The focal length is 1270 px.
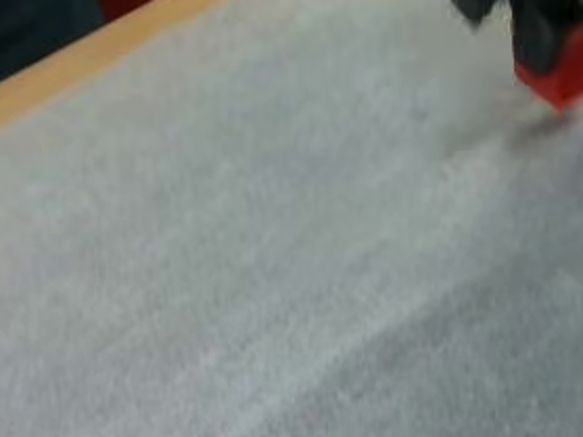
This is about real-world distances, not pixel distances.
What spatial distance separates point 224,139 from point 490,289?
0.608 ft

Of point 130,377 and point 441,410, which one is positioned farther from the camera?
point 130,377

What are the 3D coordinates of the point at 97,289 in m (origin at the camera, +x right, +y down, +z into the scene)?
(-0.092, 0.034, 0.624)

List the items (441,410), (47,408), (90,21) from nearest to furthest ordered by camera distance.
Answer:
(441,410)
(47,408)
(90,21)

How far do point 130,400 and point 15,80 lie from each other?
0.859 feet

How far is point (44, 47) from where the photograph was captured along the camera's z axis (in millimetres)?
876

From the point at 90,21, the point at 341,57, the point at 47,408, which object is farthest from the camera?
the point at 90,21

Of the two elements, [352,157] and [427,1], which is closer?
[352,157]

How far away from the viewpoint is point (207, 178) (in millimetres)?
664

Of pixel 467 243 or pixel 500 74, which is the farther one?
pixel 500 74

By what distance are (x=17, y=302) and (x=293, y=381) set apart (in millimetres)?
153

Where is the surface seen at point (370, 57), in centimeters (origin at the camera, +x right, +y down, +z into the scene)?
(4.4, -8.9, 70.6)

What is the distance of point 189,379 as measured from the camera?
0.57m

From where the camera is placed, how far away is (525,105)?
0.65 meters

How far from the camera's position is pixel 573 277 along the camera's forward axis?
0.56 meters

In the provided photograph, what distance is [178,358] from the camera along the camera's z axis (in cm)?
58.0

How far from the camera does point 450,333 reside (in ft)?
1.81

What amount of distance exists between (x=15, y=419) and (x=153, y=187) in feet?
0.48

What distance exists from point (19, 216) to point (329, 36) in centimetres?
19.6

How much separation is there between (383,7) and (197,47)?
10.9 cm

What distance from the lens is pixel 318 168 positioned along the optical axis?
65.0cm

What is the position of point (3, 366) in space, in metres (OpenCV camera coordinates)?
(-0.130, 0.068, 0.602)

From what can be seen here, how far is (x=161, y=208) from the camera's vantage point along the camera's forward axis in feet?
2.15
